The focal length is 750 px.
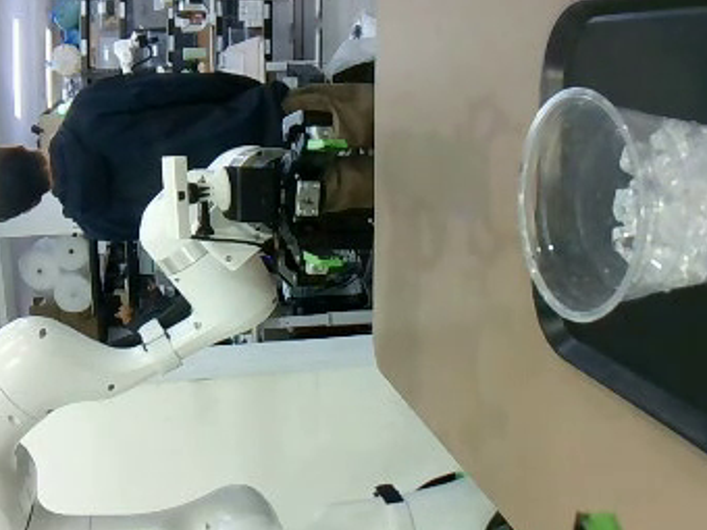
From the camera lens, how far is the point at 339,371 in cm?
196.8

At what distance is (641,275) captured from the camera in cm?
28.0

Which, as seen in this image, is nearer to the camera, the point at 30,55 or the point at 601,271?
the point at 601,271

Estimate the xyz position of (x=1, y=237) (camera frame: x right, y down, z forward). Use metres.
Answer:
(-2.660, -0.231, 5.230)

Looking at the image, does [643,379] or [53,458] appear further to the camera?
[53,458]

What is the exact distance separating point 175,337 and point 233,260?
4.88 inches

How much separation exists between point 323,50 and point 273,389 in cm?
306.1

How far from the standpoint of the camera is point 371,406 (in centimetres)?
202.2

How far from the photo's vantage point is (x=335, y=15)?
4.209 meters

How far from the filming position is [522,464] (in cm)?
64.2

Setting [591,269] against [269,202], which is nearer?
[591,269]

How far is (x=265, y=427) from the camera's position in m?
1.932

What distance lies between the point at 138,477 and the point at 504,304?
58.23 inches

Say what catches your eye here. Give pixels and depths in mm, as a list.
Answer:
- iced cup [678, 217]: 273 mm

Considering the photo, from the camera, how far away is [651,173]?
264 millimetres

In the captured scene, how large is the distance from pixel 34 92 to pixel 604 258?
20.367ft

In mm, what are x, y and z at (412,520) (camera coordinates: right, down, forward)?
(75, 314, 884)

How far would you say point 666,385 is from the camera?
449mm
